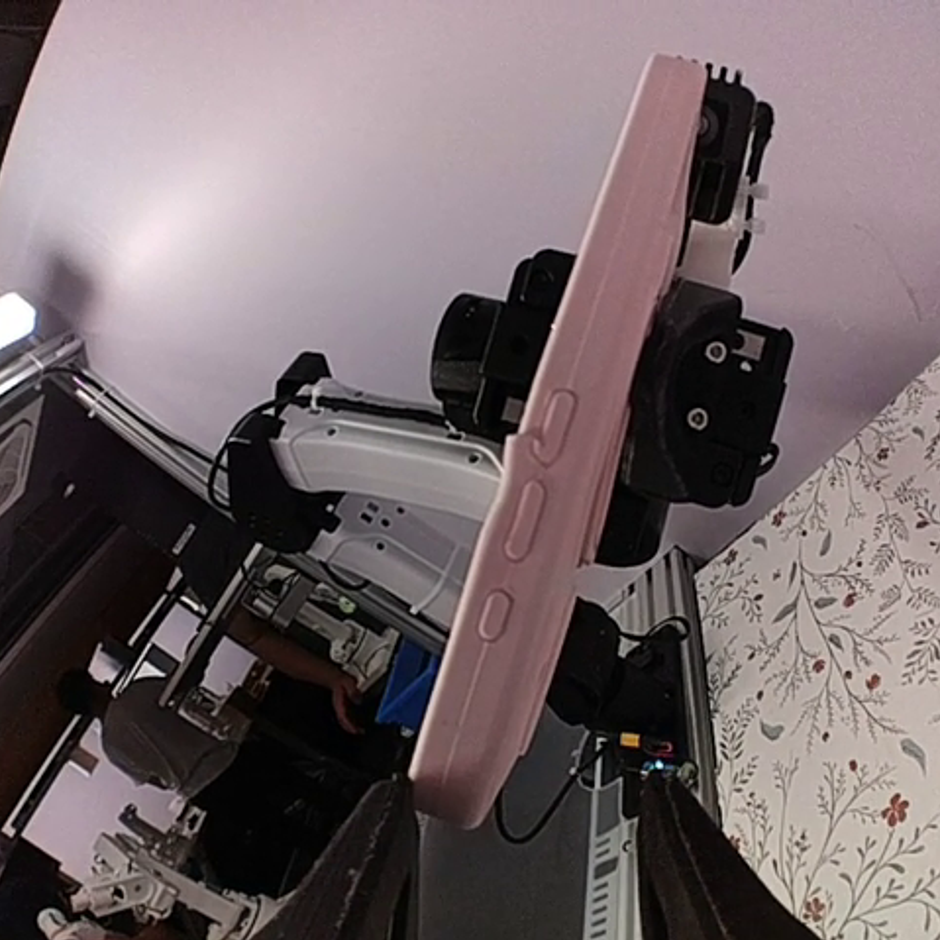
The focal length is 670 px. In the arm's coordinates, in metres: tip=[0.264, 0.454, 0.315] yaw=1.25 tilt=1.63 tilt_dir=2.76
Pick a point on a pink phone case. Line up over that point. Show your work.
Pink phone case: pixel (544, 524)
Spot straight below the gripper: (529, 811)
Error right in the picture ≈ 0.034 m
Error up in the picture ≈ 0.016 m
Picture right, in the arm's axes = (cos(yaw), sin(yaw)) = (cos(1.25), sin(1.25)) = (0.315, 0.949)
Picture up, in the arm's axes = (-sin(yaw), cos(yaw)) = (-0.949, 0.315)
Move = error right × picture right + error up × picture up = 0.034 × (0.315, 0.949) + 0.016 × (-0.949, 0.315) = (-0.004, 0.037) m
Target = tip + move = (0.264, 0.454) + (-0.004, 0.037) = (0.260, 0.491) m
Distance to move = √((-0.004)² + 0.037²) = 0.037 m
Lined up already (within 0.02 m)? 0.037 ≥ 0.02, so no
